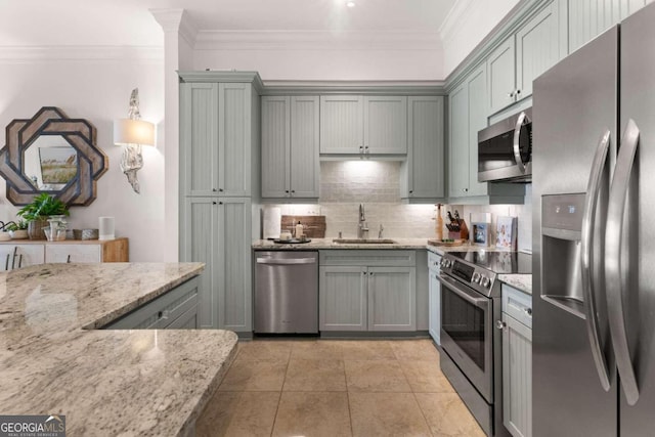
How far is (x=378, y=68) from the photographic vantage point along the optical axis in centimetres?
380

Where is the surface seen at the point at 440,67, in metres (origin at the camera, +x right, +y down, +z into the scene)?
(1.24, -1.66, 3.82)

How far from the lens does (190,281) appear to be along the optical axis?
2135 mm

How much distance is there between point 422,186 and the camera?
12.3 feet

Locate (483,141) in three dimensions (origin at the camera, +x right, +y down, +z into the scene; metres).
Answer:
(1.17, -0.57, 2.60)

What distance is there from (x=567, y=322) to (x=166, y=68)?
12.1ft

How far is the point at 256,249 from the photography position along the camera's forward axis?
3.45 m

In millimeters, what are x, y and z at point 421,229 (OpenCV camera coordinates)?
(1076, 129, 4004)

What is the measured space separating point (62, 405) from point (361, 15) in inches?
144

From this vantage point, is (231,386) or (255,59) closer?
(231,386)

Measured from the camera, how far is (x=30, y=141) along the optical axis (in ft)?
13.0

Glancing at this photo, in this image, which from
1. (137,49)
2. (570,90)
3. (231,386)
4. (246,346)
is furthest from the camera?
(137,49)

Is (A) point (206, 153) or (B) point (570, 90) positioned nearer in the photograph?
(B) point (570, 90)

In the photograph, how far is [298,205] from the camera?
4.02 metres

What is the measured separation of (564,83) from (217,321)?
10.7 ft

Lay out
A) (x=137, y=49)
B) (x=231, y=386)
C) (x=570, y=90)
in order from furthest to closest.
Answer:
(x=137, y=49) > (x=231, y=386) > (x=570, y=90)

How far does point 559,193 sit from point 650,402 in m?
0.64

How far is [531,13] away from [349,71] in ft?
6.38

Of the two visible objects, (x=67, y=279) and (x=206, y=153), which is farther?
(x=206, y=153)

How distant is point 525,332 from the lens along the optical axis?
5.52ft

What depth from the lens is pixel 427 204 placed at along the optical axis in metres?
3.91

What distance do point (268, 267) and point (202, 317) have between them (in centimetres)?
80

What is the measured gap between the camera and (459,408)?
2295mm
